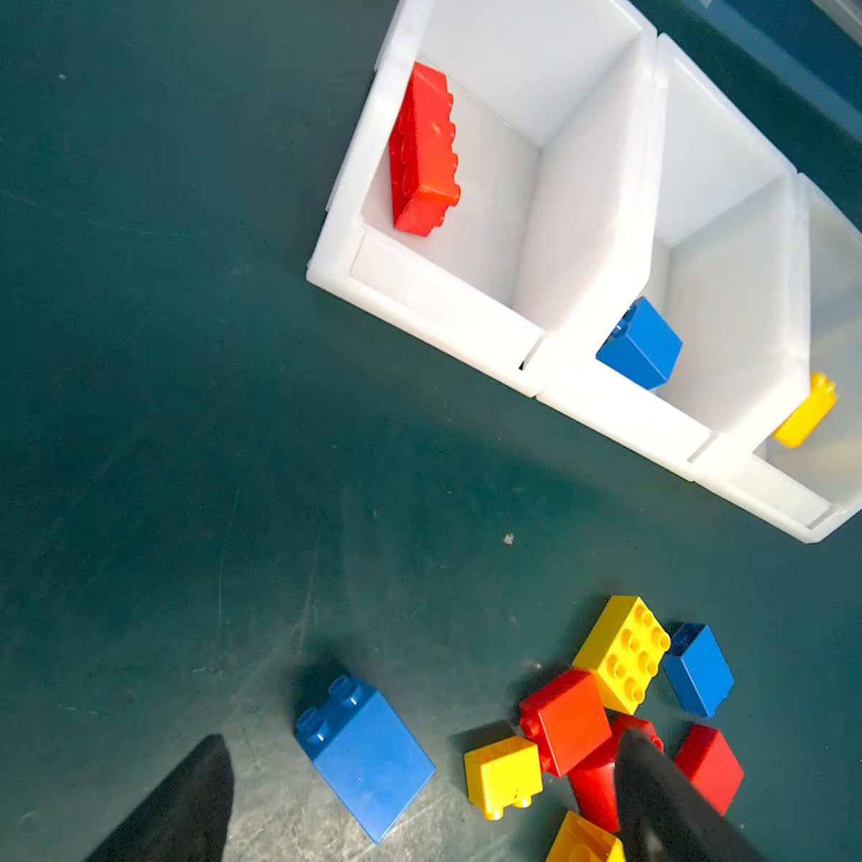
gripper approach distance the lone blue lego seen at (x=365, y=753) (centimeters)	4.5
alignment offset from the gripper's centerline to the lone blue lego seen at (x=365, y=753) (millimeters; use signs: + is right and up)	-21, -80
